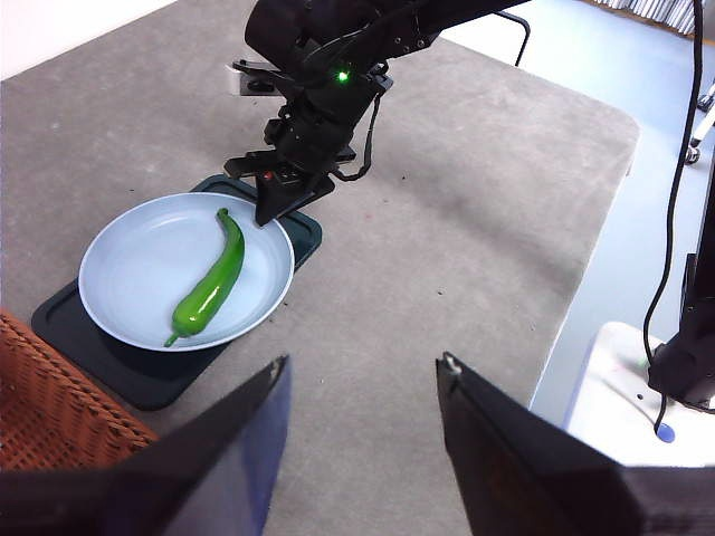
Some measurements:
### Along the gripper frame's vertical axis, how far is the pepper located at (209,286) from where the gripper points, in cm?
12 cm down

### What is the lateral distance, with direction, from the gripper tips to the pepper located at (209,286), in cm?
15 cm to the left

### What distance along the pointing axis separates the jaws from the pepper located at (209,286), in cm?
roughly 34 cm

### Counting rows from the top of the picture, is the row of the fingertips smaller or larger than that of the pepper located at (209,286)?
larger

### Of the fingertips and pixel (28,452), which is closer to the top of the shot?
the fingertips

